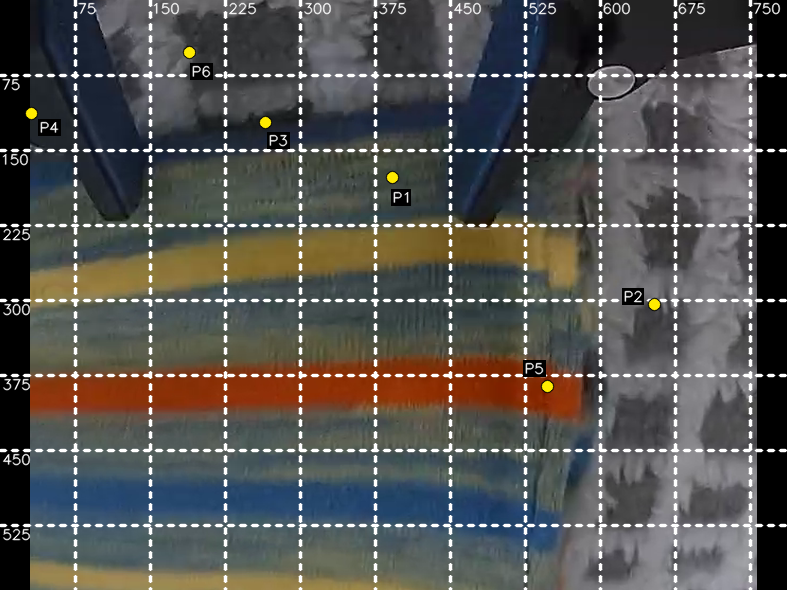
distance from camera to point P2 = 4.9 inches.
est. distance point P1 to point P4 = 2.4 inches.
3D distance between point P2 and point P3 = 3.3 inches.
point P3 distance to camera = 4.6 inches.
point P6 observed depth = 4.4 inches.
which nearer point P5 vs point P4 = Point P4.
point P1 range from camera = 4.5 inches.
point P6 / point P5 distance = 3.6 inches.
